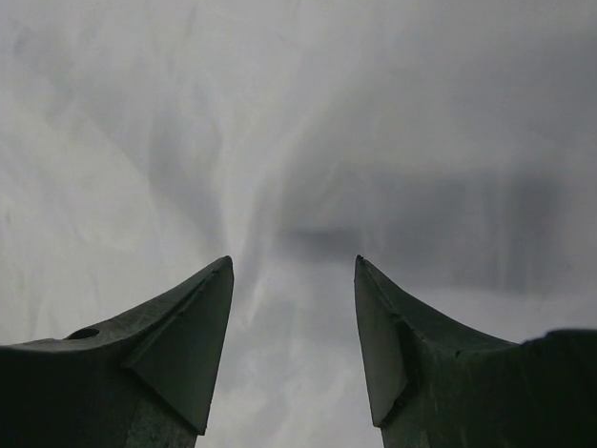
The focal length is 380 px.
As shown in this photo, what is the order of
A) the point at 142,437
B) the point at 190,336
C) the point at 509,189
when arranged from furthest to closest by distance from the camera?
1. the point at 509,189
2. the point at 190,336
3. the point at 142,437

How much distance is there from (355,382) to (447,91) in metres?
0.151

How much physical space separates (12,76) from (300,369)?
0.672 ft

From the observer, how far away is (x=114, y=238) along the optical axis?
7.74 inches

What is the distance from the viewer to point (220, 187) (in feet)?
0.570

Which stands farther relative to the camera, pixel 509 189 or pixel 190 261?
pixel 190 261

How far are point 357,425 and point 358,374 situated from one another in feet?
0.120

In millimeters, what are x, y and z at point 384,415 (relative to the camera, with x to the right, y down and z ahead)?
(21, 46, 90)

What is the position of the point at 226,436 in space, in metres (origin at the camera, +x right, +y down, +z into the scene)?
(-0.046, 0.134, 0.237)

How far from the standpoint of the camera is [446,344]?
6.6cm

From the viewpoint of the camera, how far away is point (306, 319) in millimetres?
192

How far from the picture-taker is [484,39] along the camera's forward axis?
133 mm

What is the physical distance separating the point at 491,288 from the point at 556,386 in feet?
0.476

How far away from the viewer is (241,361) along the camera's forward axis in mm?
212

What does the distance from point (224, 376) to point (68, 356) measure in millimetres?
185

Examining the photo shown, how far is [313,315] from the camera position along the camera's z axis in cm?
19.1

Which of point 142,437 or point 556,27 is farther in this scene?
point 556,27

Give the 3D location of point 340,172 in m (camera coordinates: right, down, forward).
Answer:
(0.018, -0.022, 0.160)

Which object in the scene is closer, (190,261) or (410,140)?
(410,140)

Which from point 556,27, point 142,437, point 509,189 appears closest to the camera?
point 142,437

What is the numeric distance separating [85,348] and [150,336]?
0.64 inches

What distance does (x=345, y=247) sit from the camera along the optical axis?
0.171 m

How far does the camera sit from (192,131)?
0.169 metres
